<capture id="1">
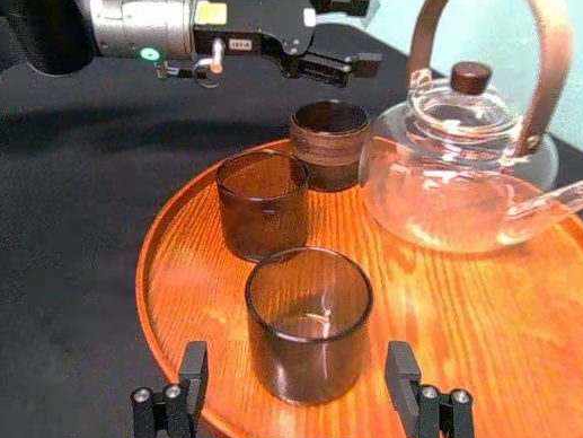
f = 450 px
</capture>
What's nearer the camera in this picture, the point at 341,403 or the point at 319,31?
point at 341,403
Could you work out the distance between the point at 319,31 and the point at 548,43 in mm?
621
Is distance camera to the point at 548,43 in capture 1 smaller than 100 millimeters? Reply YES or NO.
NO
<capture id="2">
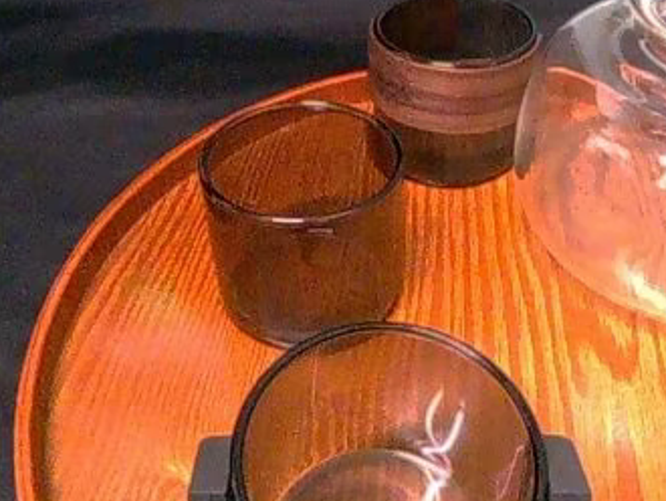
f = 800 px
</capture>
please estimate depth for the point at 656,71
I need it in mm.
248
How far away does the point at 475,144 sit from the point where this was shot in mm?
322
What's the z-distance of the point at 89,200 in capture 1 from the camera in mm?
406
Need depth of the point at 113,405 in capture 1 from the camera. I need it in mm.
247
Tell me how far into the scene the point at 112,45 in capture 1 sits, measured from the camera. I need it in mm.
357
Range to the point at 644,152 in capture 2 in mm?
247
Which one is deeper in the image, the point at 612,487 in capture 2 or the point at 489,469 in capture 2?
point at 612,487 in capture 2
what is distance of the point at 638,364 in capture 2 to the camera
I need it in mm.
262
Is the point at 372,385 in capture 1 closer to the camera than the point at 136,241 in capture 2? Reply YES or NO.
YES
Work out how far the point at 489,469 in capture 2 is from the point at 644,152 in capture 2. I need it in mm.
118
